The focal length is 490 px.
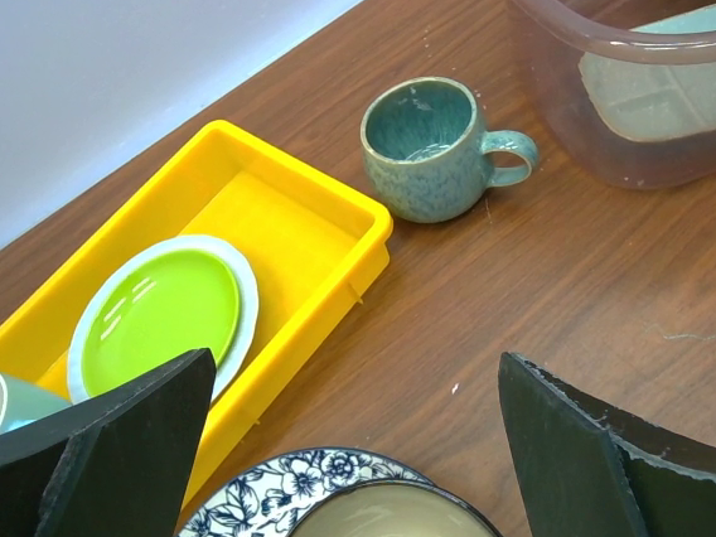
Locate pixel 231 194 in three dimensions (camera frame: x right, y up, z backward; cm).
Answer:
(-13.2, 7.7, -52.3)

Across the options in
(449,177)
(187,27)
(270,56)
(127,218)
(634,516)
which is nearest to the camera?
(634,516)

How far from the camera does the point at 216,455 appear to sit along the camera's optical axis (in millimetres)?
363

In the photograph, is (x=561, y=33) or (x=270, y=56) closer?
(x=561, y=33)

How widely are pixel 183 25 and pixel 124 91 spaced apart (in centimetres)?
10.3

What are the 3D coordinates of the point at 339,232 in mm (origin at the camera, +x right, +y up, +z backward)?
(-16, 33, -454)

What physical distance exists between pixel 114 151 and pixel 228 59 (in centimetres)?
18.4

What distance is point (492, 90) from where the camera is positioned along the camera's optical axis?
1.600 feet

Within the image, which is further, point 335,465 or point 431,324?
point 431,324

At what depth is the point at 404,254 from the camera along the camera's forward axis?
1.394ft

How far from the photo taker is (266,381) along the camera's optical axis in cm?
36.0

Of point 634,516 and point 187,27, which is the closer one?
point 634,516

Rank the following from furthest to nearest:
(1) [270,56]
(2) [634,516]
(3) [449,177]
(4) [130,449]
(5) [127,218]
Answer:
(1) [270,56] → (5) [127,218] → (3) [449,177] → (4) [130,449] → (2) [634,516]

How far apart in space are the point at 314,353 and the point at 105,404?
0.307 m

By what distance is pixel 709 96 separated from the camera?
306mm

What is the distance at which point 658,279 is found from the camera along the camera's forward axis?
346 millimetres

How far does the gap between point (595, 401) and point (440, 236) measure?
32.8 centimetres

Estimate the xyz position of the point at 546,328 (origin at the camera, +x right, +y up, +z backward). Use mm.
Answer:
(139, -44, -355)

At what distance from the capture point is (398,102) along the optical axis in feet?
1.357

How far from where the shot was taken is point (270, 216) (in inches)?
19.36

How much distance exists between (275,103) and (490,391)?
1.357 ft

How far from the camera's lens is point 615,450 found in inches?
2.95

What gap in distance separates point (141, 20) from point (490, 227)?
446mm
